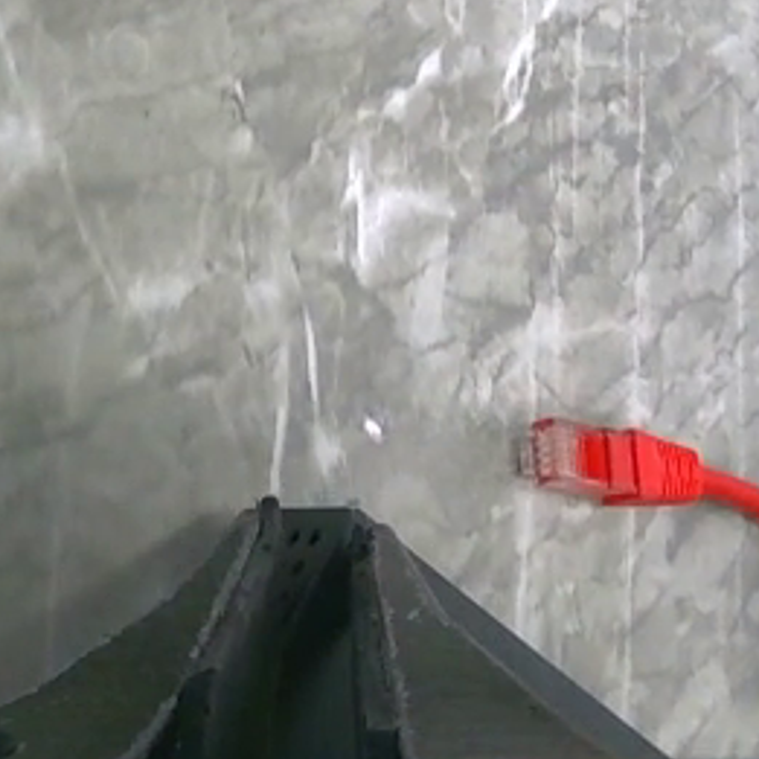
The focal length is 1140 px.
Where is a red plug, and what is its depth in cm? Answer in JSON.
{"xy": [588, 460], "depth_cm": 20.9}
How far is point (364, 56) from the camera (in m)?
0.194
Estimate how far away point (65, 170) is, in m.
0.160
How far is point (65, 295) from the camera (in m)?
0.158
